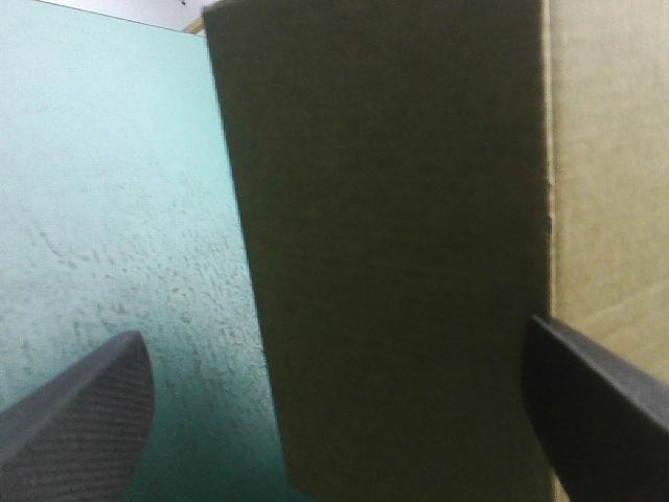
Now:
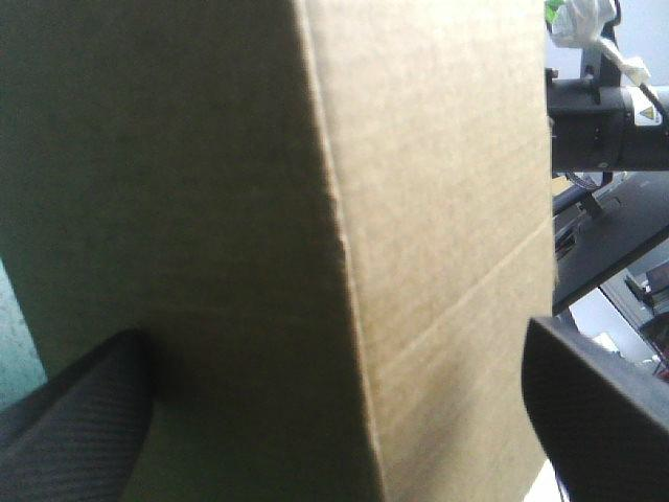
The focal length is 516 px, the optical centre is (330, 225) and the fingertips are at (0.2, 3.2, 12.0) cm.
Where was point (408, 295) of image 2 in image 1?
[600, 272]
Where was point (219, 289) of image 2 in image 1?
[434, 252]
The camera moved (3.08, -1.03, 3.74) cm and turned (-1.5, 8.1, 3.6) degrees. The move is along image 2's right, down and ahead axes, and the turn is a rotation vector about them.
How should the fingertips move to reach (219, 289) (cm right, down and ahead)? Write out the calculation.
Same point in image 1: (434, 252)
Lens distortion: small
Corrected for the turn = (434, 252) rotated by (1.5, -8.1, -3.6) degrees = (361, 234)
Parallax in x = 361 - 219 = 142 px
Pixels from centre = 361 - 330 = 31 px
Depth = (focal length × move right - pixels from centre × move ahead) / parallax = (516 × 3.08 - 31 × 3.74) / 142 = (1589.28 - 115.94) / 142 = 1473.34 / 142 = 10.4 cm
Right of the camera = (x - centre x) × depth / focal length = (219 - 330) × 10.4 / 516 = -2.2 cm
Down from the camera = (y - centre y) × depth / focal length = (289 - 225) × 10.4 / 516 = 1.3 cm
Offset = (right, down, depth) - fingertips = (-2.2, 1.3, 10.4) - (0.2, 3.2, 12.0) = (-2.4, -1.9, -1.6) cm
Between the fingers? no
